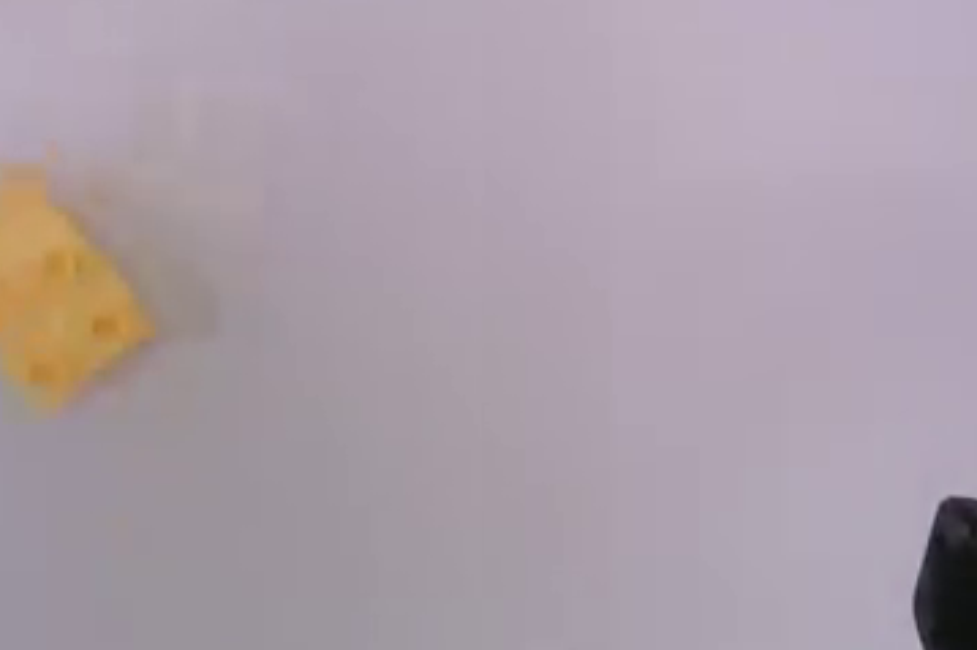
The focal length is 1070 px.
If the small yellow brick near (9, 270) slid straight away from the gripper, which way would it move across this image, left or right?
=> Left
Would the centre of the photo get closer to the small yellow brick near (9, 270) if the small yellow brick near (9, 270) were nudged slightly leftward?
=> No
